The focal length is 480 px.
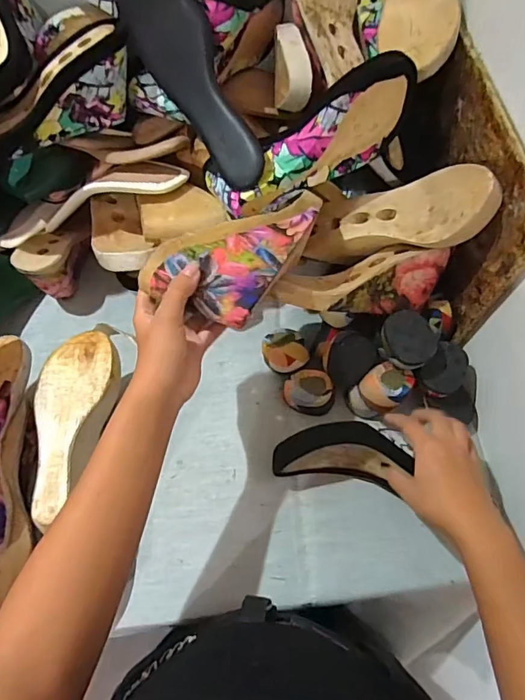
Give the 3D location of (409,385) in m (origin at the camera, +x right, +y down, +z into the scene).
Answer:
(0.165, 0.040, 0.538)

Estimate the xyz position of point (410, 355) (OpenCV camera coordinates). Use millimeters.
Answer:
(160, 6, 516)

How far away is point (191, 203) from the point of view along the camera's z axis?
54.5 cm

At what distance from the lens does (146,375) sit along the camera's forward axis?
37.4 centimetres

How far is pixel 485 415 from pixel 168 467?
377 mm

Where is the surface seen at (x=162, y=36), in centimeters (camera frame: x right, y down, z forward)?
(-10.2, -32.0, 48.9)

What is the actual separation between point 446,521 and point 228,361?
32.1cm

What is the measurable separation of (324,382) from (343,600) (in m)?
0.236

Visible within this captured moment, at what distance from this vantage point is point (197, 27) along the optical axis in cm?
47.1

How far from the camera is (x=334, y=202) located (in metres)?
0.558

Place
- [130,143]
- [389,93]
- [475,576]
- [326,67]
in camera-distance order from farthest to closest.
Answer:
[130,143]
[326,67]
[389,93]
[475,576]

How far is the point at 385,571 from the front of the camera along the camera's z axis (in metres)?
0.518

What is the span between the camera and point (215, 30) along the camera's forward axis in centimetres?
48.6

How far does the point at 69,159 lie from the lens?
0.606 meters

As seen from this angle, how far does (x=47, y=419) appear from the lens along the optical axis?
48.0 cm

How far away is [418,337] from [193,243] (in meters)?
0.263

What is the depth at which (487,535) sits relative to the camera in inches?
15.03

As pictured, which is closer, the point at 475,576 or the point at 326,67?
the point at 475,576

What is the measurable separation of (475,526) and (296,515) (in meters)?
0.210

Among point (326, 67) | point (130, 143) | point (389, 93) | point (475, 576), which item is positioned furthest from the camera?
point (130, 143)

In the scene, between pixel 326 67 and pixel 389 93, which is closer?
pixel 389 93

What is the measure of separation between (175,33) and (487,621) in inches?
23.57

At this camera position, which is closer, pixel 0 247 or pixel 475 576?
pixel 475 576
